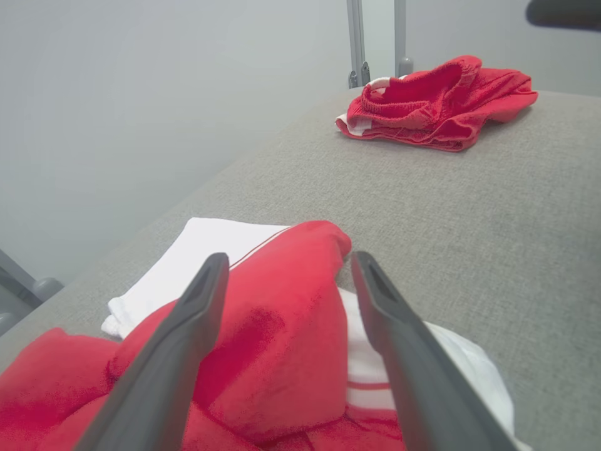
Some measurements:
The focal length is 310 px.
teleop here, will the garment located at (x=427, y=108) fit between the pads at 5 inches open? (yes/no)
Yes.
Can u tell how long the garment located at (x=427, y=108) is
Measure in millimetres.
199
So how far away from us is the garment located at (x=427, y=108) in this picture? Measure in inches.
10.9
